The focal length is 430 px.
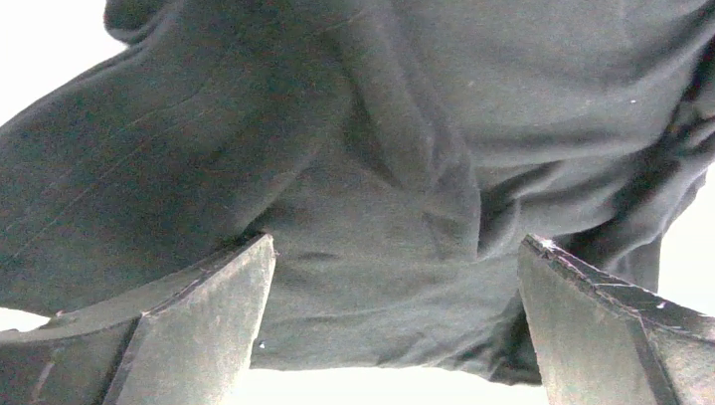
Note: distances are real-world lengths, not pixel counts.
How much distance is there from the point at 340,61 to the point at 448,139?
0.06 metres

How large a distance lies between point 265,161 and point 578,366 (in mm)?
99

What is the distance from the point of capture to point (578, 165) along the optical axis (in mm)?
225

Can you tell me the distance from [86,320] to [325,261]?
0.317 feet

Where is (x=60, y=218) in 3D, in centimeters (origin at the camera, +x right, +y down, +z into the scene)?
(-7.6, 0.4, 11.5)

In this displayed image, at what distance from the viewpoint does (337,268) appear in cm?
17.3

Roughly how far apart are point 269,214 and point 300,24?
0.196ft

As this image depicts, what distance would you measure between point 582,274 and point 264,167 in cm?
9.2

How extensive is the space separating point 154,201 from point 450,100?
105mm

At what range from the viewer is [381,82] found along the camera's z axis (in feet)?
0.43

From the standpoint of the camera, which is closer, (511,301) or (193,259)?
(193,259)

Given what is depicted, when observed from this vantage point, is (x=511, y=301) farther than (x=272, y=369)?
Yes

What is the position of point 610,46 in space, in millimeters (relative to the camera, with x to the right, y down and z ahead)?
(119, -74, 190)

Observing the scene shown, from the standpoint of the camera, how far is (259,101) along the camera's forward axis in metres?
0.12

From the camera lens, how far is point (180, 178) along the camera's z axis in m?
0.13

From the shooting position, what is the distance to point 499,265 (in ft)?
0.79

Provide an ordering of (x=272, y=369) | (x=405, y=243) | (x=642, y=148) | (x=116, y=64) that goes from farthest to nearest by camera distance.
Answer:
(x=642, y=148)
(x=272, y=369)
(x=405, y=243)
(x=116, y=64)

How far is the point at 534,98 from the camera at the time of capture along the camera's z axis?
17.5cm

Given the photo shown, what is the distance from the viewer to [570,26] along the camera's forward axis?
6.66 inches

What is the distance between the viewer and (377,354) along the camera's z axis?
0.23 meters

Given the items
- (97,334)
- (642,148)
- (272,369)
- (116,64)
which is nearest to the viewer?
(97,334)

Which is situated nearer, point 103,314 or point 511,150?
point 103,314

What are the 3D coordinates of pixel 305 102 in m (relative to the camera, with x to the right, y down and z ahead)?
(-0.015, -0.030, 0.129)
